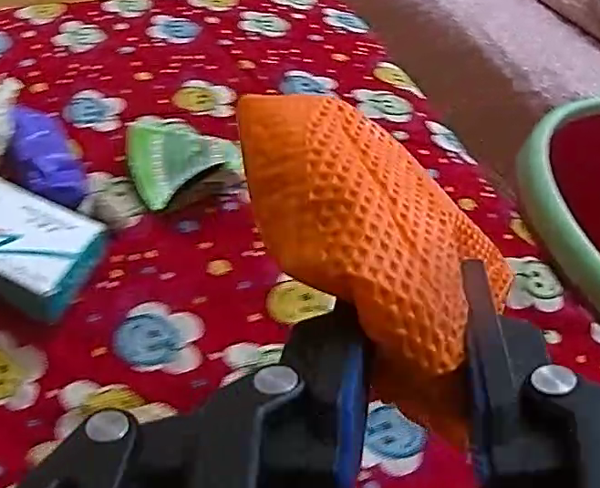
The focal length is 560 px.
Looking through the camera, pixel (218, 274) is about 26.6 centimetres away.
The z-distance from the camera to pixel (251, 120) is 10.9 centimetres.
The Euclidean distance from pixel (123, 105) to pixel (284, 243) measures 26.8 centimetres.
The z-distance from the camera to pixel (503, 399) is 7.4 centimetres.
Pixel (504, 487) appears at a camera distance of 6.5 centimetres.
